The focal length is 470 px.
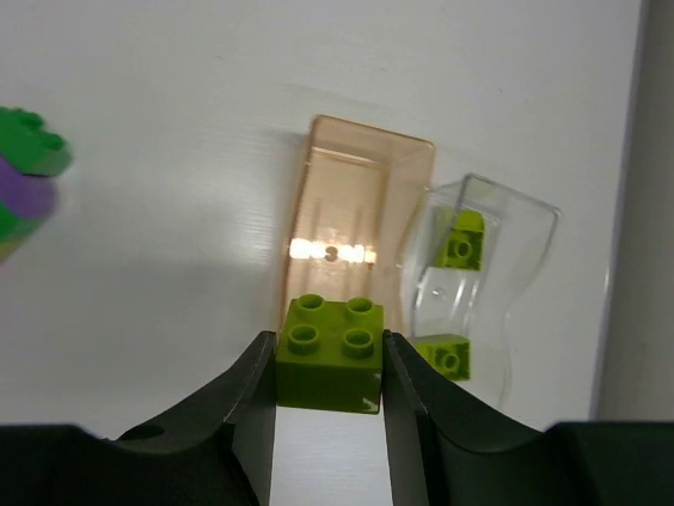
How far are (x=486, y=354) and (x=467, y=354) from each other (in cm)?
4.2

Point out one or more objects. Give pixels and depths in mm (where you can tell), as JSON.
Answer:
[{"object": "yellow-green brick", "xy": [330, 369], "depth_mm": 130}, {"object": "stored yellow-green bricks", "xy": [464, 243], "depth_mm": 355}, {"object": "peach container", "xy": [354, 219], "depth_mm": 355}, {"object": "clear container", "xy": [491, 267]}]

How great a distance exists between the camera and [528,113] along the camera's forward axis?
1.282 feet

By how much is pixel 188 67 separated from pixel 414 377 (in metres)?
0.294

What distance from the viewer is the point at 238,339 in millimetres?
336

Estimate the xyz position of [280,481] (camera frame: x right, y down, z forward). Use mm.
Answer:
(-43, 172, 347)

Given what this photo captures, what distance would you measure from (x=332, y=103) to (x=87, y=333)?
233mm

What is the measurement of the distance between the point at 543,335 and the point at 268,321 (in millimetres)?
236

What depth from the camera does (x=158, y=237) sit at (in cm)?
32.0

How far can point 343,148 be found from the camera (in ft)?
1.111

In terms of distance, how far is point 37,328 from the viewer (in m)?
0.302

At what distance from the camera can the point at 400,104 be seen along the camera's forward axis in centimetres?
36.2

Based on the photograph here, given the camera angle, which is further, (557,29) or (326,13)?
(557,29)

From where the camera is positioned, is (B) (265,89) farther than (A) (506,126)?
No

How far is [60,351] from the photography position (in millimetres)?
306

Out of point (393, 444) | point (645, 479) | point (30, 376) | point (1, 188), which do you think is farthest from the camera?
point (30, 376)

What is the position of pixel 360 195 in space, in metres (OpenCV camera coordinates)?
(0.018, -0.043, 0.356)

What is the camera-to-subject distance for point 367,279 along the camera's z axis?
35.9 centimetres
